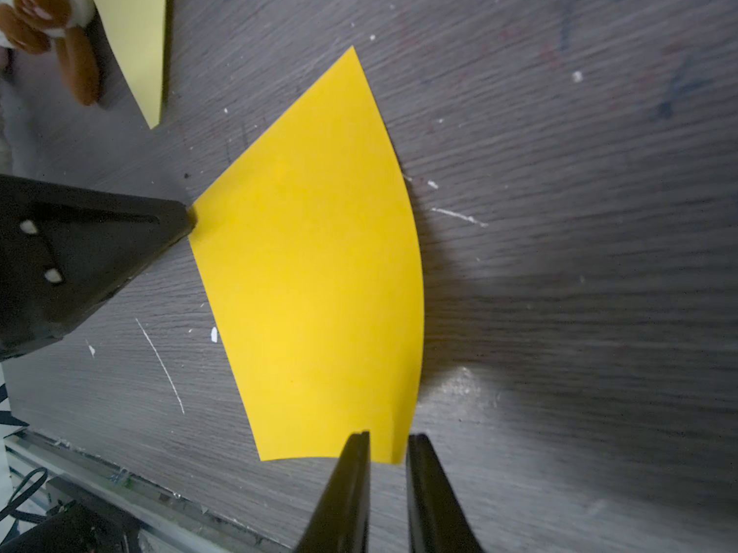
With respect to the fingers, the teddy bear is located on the left.
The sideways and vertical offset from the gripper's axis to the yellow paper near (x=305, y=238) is 4.3cm left and 2.9cm up.
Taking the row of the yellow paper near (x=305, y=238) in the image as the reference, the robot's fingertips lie below it.
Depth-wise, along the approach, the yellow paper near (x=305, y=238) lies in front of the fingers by 7.8cm.
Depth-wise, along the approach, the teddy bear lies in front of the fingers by 17.4cm.
